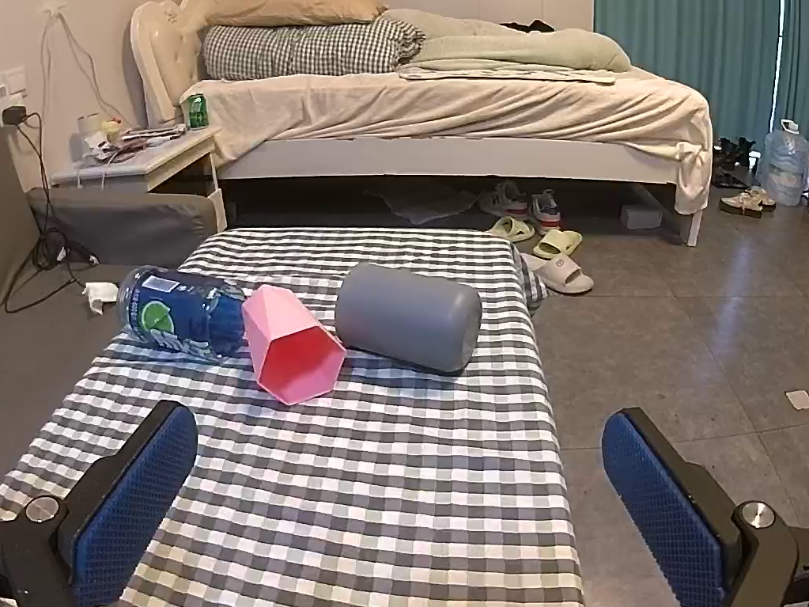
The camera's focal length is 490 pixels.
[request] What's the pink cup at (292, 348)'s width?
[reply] I'd say 6.2 cm.
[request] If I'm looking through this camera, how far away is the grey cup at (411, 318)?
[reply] 36.3 cm, roughly.
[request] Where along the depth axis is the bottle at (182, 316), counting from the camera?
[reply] About 37.0 cm.
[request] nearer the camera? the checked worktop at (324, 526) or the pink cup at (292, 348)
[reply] the checked worktop
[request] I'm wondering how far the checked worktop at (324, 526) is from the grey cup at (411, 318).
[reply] Around 16.5 cm.
